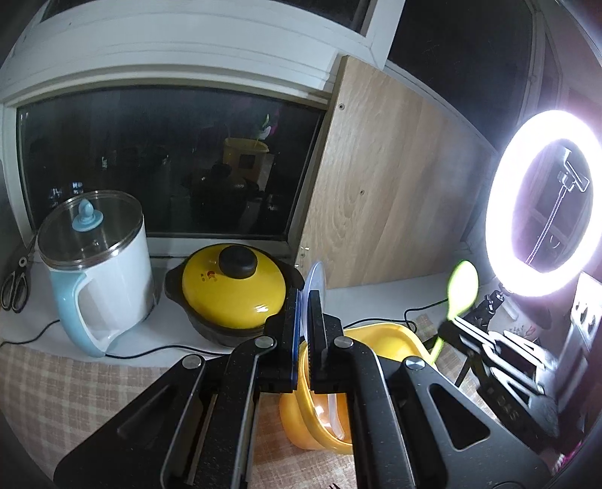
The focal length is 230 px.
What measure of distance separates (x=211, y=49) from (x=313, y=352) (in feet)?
1.09

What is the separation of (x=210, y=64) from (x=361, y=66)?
21.2cm

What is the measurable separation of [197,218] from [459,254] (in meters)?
0.87

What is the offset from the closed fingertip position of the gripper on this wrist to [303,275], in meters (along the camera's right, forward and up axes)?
(0.004, 0.288, -0.033)

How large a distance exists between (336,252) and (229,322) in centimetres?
23.7

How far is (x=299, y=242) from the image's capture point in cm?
38.1

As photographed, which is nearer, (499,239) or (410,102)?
(499,239)

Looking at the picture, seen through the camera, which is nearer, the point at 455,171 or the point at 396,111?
the point at 396,111

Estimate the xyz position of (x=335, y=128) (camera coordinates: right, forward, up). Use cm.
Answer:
(4.8, 30.3, 15.6)

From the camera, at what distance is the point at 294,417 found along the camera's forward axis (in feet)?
0.57

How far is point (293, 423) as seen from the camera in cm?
17.7

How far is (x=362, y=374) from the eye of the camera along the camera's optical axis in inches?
2.43

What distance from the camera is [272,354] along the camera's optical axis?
7.4 cm

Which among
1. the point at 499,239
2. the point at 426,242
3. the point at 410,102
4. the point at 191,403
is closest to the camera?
the point at 191,403

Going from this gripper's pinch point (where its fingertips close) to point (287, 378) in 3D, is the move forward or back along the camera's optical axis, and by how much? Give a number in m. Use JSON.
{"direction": "back", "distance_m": 0.065}

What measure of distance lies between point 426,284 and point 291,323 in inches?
24.21

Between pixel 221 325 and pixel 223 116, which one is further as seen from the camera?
pixel 223 116

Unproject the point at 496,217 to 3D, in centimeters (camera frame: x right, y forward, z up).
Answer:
(21.6, 18.9, 2.3)

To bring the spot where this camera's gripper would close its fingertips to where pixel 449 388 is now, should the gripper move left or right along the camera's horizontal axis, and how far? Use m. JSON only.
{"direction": "right", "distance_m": 0.046}

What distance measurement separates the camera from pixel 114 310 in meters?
0.21

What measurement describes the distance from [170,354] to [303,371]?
20.9cm

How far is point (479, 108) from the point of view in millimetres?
463

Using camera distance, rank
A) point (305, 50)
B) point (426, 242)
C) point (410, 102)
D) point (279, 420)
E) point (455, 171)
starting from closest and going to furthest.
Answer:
point (279, 420), point (305, 50), point (410, 102), point (455, 171), point (426, 242)

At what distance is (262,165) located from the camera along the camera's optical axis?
15.95 inches

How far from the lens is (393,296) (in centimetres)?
50.1

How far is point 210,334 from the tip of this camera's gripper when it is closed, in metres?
0.21

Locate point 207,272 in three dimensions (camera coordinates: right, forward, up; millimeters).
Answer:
(-119, 275, -44)
